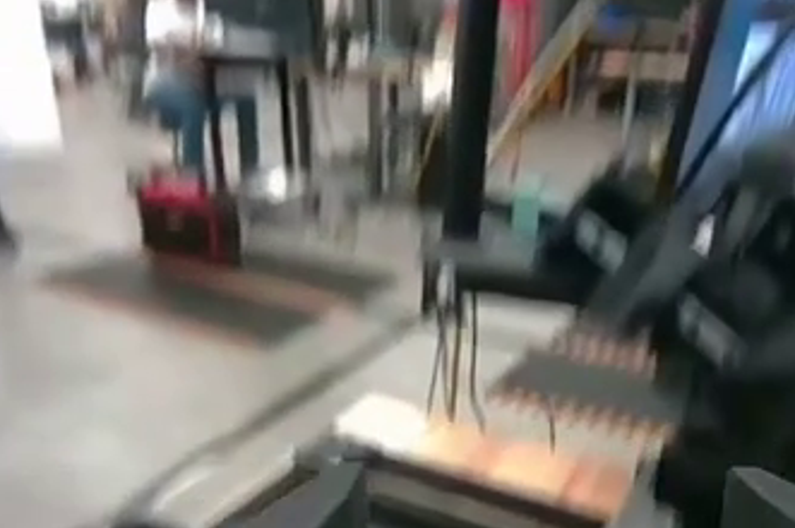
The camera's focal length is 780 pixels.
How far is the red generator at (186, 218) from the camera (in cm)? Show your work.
Real size ≈ 38.1 cm
Edges: (180, 255), (195, 175)
Size in pixels = √((195 - 180)² + (255 - 175)²) = 81 px
Depth = focal length · real size / size in pixels = 780 · 38.1 / 81 = 366.9 cm
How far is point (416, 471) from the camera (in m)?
0.733
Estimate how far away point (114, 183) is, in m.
4.719
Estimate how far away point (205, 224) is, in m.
3.533
